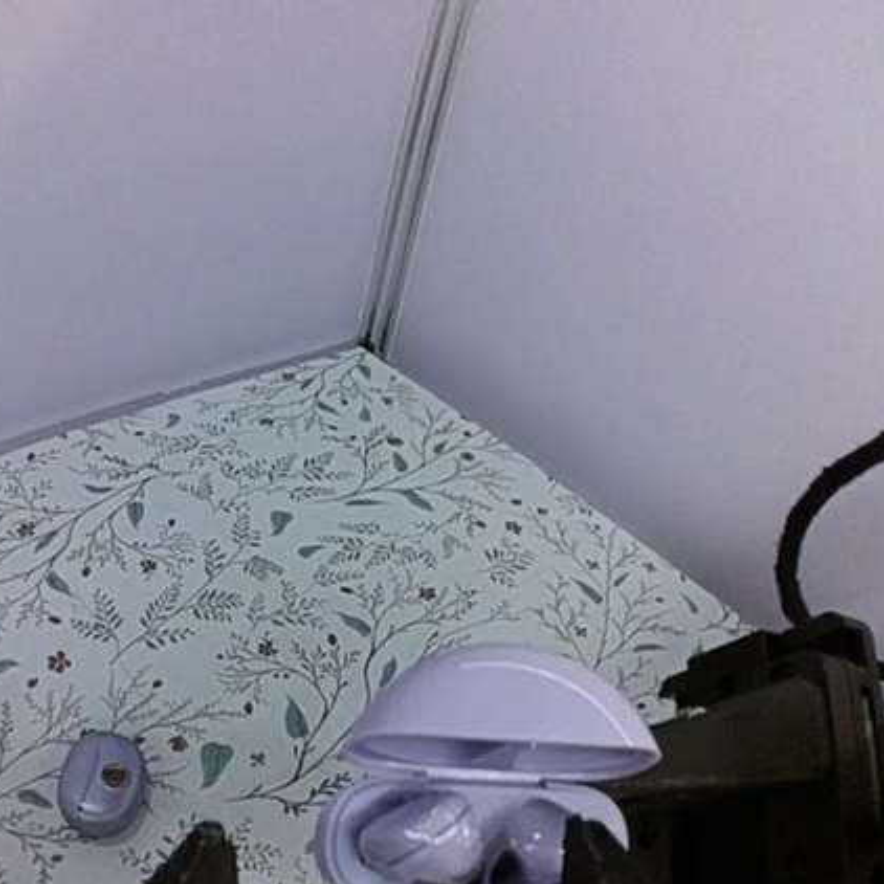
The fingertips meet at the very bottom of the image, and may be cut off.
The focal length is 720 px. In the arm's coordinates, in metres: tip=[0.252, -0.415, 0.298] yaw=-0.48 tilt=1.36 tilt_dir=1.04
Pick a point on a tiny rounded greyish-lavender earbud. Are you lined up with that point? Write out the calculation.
Tiny rounded greyish-lavender earbud: pixel (426, 838)
Where the gripper would land if it went straight down: (400, 855)
Offset right in the image ≈ 0.003 m
Offset up in the image ≈ -0.001 m
Image right, in the arm's axes = (cos(yaw), sin(yaw)) = (cos(-0.48), sin(-0.48)) = (0.887, -0.462)
Image up, in the arm's axes = (-sin(yaw), cos(yaw)) = (0.462, 0.887)
Move = offset right · image right + offset up · image up = 0.003 · (0.887, -0.462) + (-0.001) · (0.462, 0.887) = (0.002, -0.002) m
New position = tip + move = (0.252, -0.415) + (0.002, -0.002) = (0.254, -0.417) m
Distance to move = √(0.002² + (-0.002)²) = 0.003 m
Lined up (within 0.02 m)? 0.003 < 0.02, so yes
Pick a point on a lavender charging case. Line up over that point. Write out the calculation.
Lavender charging case: pixel (510, 727)
Where the gripper would land if it went straight down: (400, 855)
Offset right in the image ≈ 0.011 m
Offset up in the image ≈ 0.011 m
Image right, in the arm's axes = (cos(yaw), sin(yaw)) = (cos(-0.48), sin(-0.48)) = (0.887, -0.462)
Image up, in the arm's axes = (-sin(yaw), cos(yaw)) = (0.462, 0.887)
Move = offset right · image right + offset up · image up = 0.011 · (0.887, -0.462) + 0.011 · (0.462, 0.887) = (0.015, 0.005) m
New position = tip + move = (0.252, -0.415) + (0.015, 0.005) = (0.267, -0.410) m
Distance to move = √(0.015² + 0.005²) = 0.016 m
Lined up before the move (within 0.02 m)? 0.016 < 0.02, so yes
